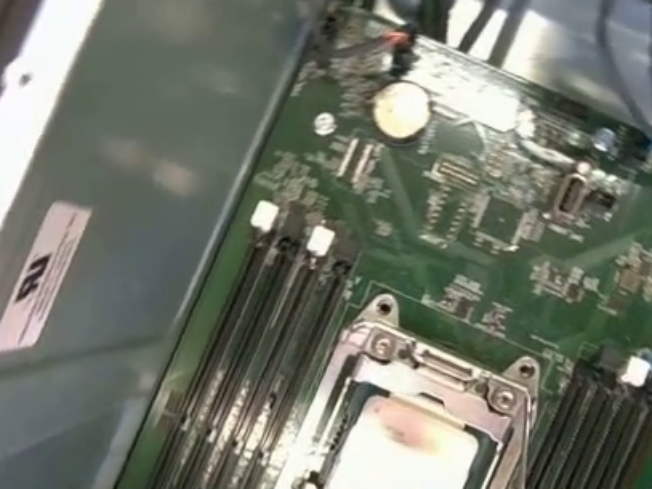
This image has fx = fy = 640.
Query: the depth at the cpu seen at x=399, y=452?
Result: Its depth is about 216 mm.
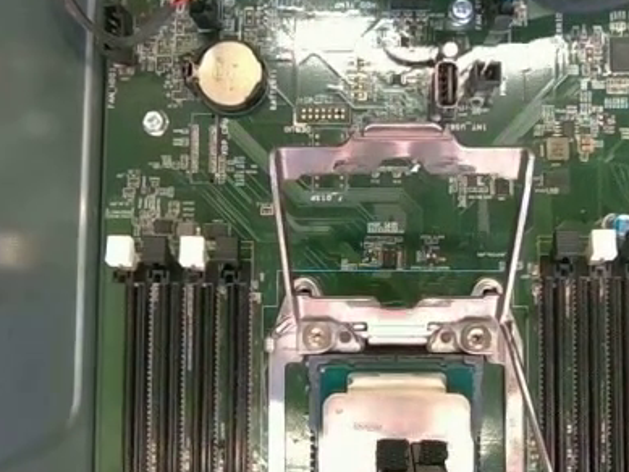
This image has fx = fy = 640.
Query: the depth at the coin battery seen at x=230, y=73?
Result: Its depth is about 195 mm.
